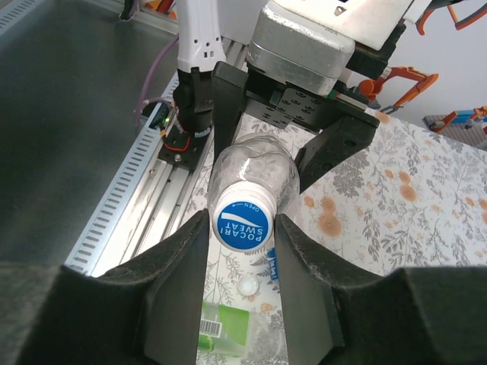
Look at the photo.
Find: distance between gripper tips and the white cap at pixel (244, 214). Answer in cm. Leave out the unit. 1
